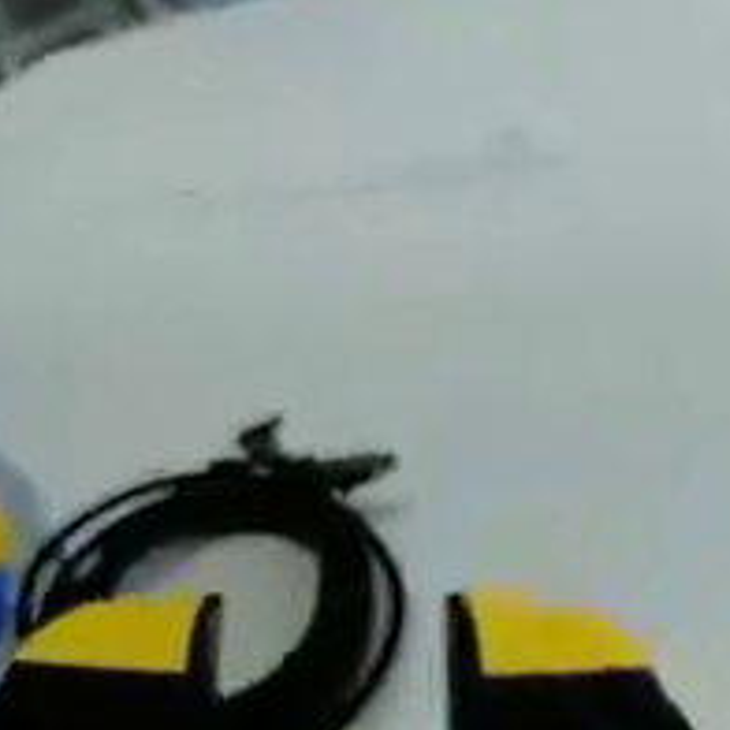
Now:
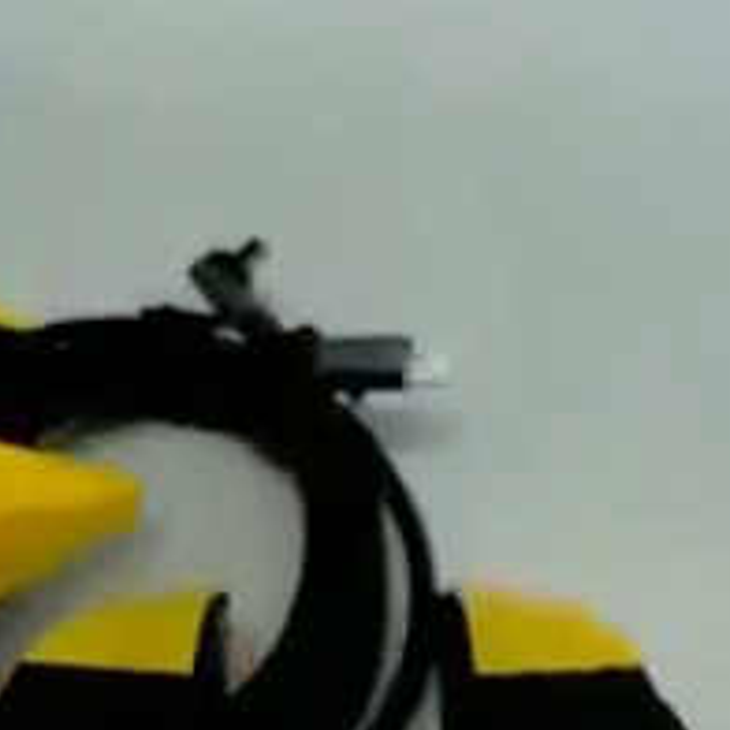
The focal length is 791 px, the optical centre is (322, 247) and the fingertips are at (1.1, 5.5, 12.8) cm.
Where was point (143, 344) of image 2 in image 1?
[208, 487]
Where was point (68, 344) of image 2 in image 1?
[163, 492]
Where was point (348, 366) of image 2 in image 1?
[334, 468]
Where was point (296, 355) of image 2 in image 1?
[304, 471]
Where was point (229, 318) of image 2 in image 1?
[259, 460]
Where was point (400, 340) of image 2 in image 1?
[385, 456]
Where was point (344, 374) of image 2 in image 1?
[332, 474]
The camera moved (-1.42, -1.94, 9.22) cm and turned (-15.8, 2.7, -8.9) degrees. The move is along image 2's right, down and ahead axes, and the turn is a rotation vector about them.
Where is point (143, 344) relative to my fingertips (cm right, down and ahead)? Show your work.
Match in image 1: (208, 487)
Lens distortion: too large to triangulate
Depth ≈ 15.3 cm
Right of the camera = (x − centre x) × depth / focal length = (143 − 322) × 15.3 / 791 = -3.5 cm
Down from the camera = (y − centre y) × depth / focal length = (344 − 247) × 15.3 / 791 = 1.9 cm
Offset = (right, down, depth) − fingertips = (-3.5, 1.9, 15.3) − (1.1, 5.5, 12.8) = (-4.6, -3.6, 2.5) cm
Between the fingers? no
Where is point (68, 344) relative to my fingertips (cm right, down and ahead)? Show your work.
Match in image 1: (163, 492)
Lens distortion: too large to triangulate
Depth ≈ 15.6 cm
Right of the camera ≈ -5.2 cm
Down from the camera ≈ 2.0 cm
Offset = (right, down, depth) − fingertips = (-5.2, 2.0, 15.6) − (1.1, 5.5, 12.8) = (-6.3, -3.5, 2.8) cm
Between the fingers? no
